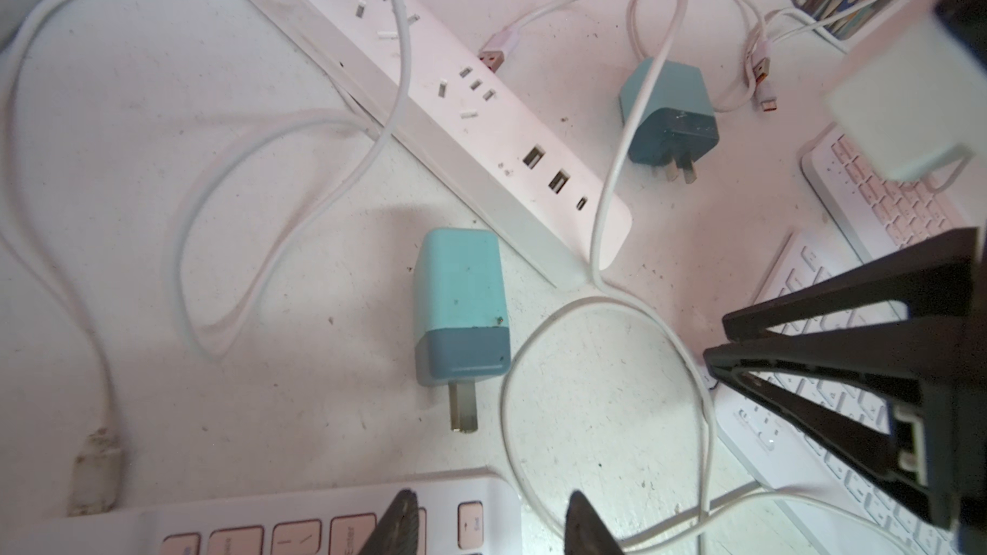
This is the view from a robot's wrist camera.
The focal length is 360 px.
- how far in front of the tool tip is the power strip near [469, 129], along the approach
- 3.8 in
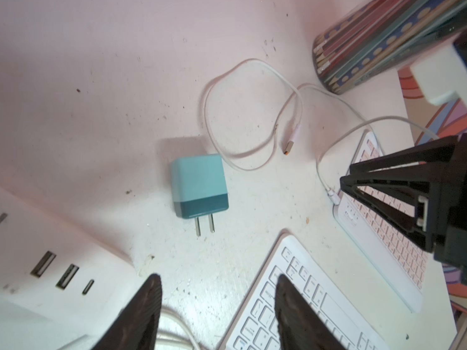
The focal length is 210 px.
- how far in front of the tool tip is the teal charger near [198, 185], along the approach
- 3.0 in
